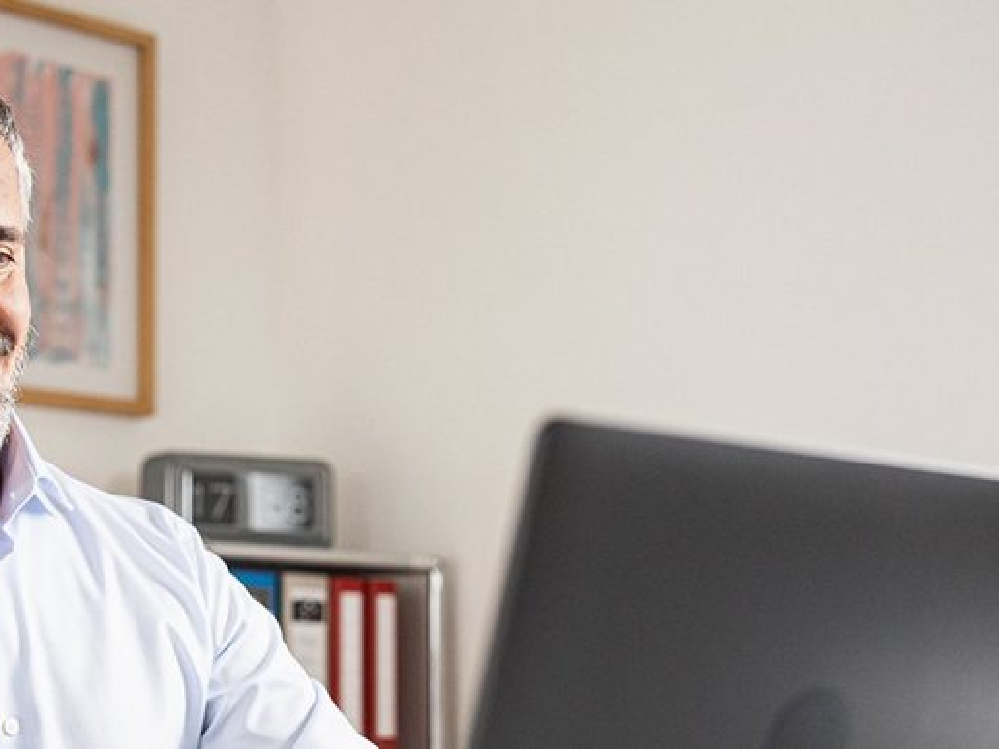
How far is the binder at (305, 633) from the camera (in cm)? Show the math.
Edges: (312, 571), (312, 677)
Real size ≈ 15.2 cm
Apparent size = 677 − 571 = 106 px
Focal length ≈ 2010 px
Distance = focal length × real size ÷ apparent size = 2010 × 15.2 ÷ 106 = 288.2 cm
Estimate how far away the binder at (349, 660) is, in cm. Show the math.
Edges: (347, 576), (347, 718)
Real size ≈ 20.5 cm
Apparent size = 718 − 576 = 142 px
Distance = focal length × real size ÷ apparent size = 2010 × 20.5 ÷ 142 = 290.2 cm
